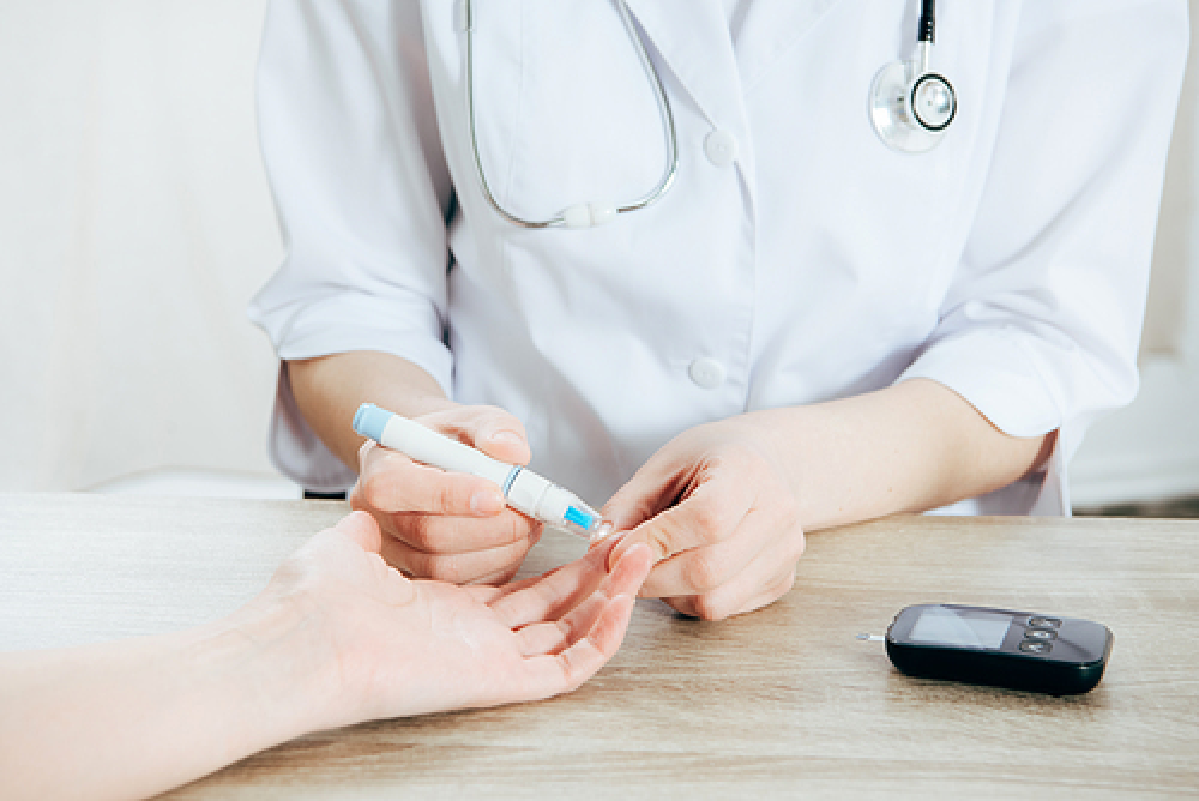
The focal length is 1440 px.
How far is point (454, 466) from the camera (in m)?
0.588
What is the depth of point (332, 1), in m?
0.757
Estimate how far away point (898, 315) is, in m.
0.742
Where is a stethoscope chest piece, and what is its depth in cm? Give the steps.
Pixel: (912, 109)
Edge pixels: (881, 70), (938, 142)
Span in the image = sqrt((938 - 881)^2 + (142 - 70)^2) = 92 px
Real span: about 4.5 cm
Distance = focal length * real span / span in the image = 1440 * 4.5 / 92 = 70.4 cm
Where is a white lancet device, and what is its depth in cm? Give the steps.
Pixel: (483, 466)
Edge pixels: (358, 413), (610, 528)
Span in the image = sqrt((610 - 358)^2 + (528 - 413)^2) = 277 px
Real span: about 11.3 cm
Distance = focal length * real span / span in the image = 1440 * 11.3 / 277 = 58.7 cm
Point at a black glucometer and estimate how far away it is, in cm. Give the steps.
Pixel: (998, 648)
Edge pixels: (883, 639), (1106, 658)
Span in the image = sqrt((1106 - 883)^2 + (658 - 639)^2) = 224 px
Real span: about 8.2 cm
Distance = focal length * real span / span in the image = 1440 * 8.2 / 224 = 52.7 cm
